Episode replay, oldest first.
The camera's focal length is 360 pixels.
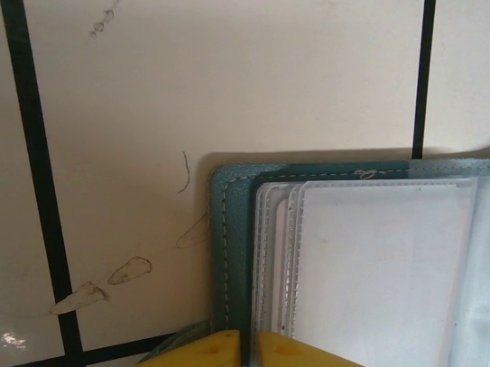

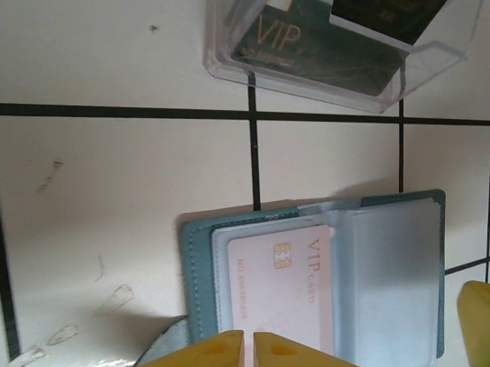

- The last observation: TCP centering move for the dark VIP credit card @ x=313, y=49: 1.1 in to the right, 2.7 in up
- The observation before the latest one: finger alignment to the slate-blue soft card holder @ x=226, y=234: 0.2 in to the left, 1.2 in up
